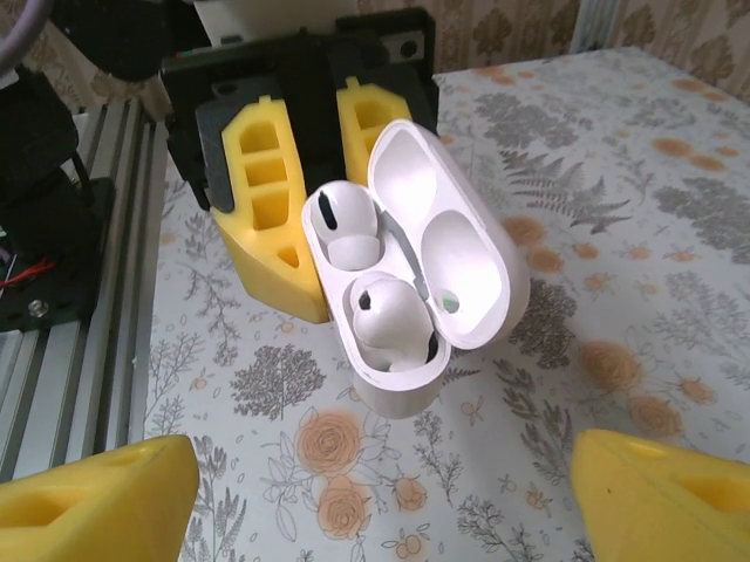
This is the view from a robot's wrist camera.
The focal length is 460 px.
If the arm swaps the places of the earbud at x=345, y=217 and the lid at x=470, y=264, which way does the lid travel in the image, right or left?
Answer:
left
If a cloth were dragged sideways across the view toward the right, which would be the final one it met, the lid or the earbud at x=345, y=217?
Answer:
the lid
